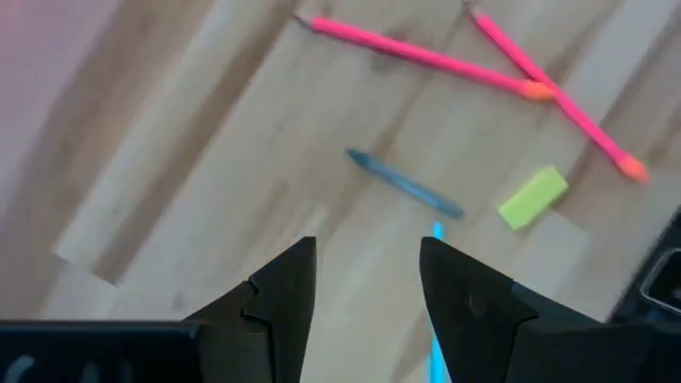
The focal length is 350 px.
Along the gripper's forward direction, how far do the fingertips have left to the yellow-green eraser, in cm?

about 13.3 cm

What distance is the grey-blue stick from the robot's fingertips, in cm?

about 12.9 cm

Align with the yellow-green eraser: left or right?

right

